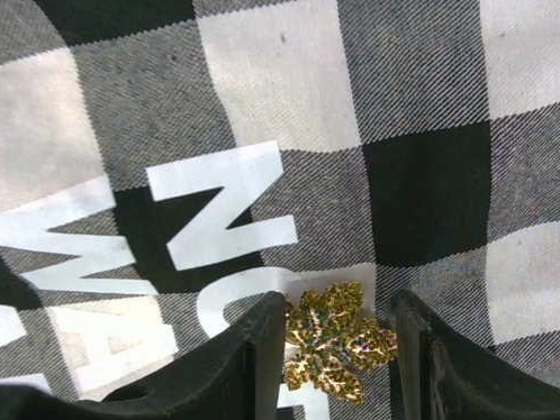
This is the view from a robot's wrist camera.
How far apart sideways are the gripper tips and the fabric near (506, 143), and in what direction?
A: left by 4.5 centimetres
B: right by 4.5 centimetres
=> B
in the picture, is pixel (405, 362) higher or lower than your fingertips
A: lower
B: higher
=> A
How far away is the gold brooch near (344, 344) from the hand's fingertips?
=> 1.6 centimetres
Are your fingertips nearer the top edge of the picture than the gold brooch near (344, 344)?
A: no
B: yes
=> B
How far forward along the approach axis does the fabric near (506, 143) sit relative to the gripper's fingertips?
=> 2.3 centimetres
